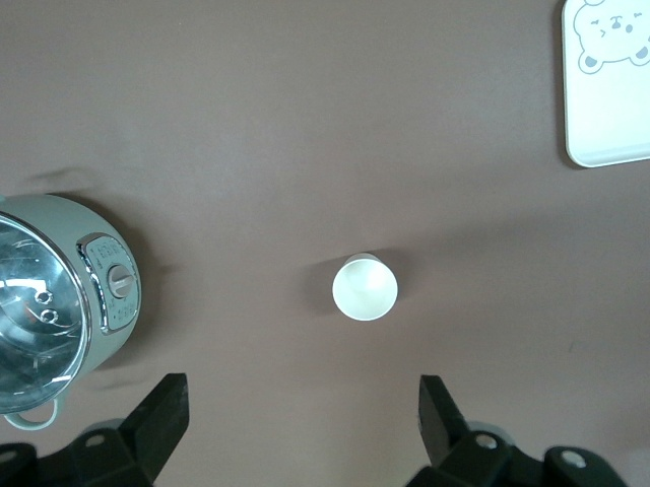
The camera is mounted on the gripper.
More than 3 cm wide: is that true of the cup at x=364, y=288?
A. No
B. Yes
B

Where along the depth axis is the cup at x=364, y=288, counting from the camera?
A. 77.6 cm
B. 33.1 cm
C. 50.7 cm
C

